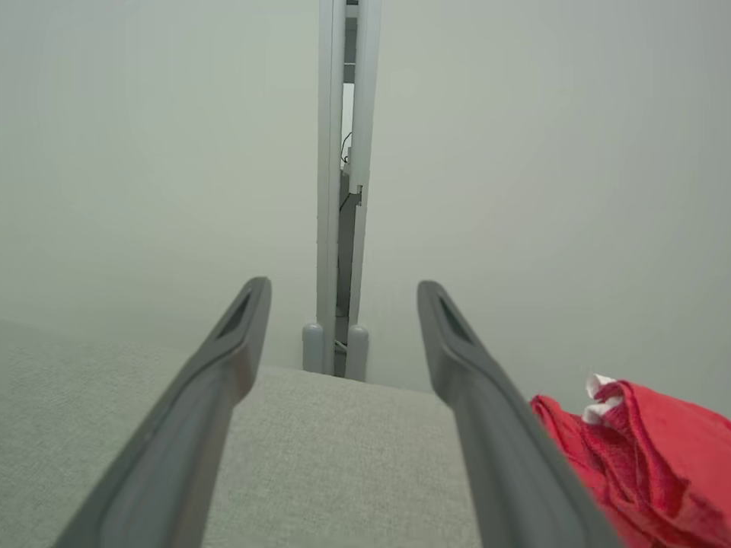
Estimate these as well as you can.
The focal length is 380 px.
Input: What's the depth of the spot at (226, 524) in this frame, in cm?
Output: 20.9 centimeters.
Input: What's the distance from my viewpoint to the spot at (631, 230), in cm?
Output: 58.2 centimeters.
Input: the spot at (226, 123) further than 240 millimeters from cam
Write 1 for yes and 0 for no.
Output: 1
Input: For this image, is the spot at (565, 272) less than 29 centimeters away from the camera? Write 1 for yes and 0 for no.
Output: 0
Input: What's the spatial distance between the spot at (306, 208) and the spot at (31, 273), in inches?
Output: 26.2 inches.
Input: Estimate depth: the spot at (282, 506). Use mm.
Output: 224 millimeters.
